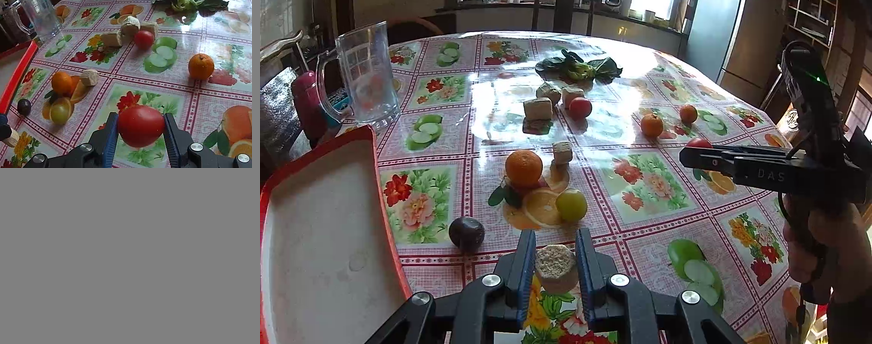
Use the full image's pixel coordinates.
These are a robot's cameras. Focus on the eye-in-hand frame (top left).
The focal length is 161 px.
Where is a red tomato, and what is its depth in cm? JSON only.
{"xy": [141, 126], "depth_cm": 10.2}
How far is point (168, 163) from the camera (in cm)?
14.2
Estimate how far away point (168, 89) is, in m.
0.205
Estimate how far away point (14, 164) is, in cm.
15.4
